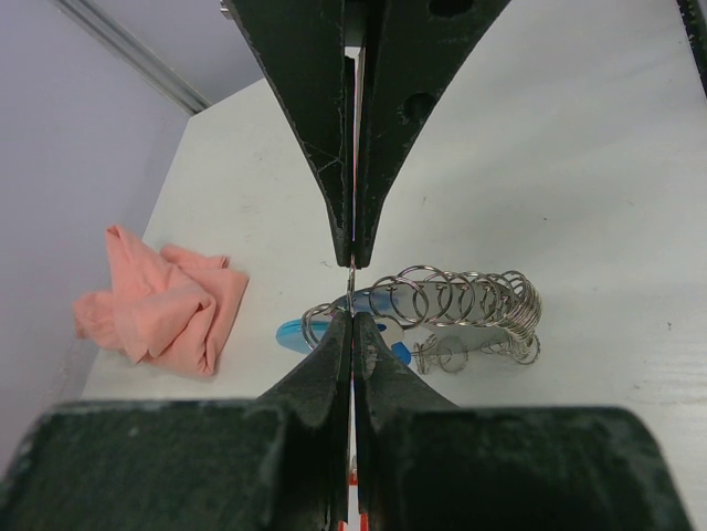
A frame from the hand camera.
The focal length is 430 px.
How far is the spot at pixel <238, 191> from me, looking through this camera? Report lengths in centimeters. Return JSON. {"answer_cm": 57}
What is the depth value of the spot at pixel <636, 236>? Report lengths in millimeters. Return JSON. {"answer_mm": 270}
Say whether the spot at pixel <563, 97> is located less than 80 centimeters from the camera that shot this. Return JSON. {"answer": true}
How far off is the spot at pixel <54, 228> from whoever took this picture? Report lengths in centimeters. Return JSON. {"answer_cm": 59}
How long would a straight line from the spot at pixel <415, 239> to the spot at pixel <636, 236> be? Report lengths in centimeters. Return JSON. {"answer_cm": 16}
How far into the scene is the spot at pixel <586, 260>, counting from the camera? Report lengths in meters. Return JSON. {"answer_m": 0.28}
